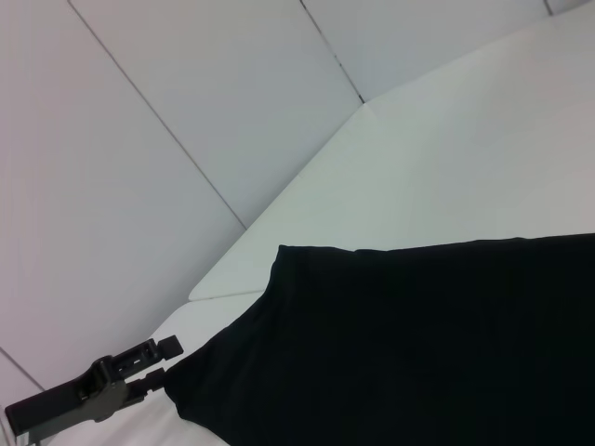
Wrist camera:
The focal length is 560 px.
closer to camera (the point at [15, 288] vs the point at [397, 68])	The point at [15, 288].
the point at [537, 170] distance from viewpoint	512 mm.
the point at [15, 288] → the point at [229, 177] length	371 mm.
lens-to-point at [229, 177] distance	970 mm.
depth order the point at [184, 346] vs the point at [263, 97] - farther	The point at [263, 97].
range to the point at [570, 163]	487 mm.
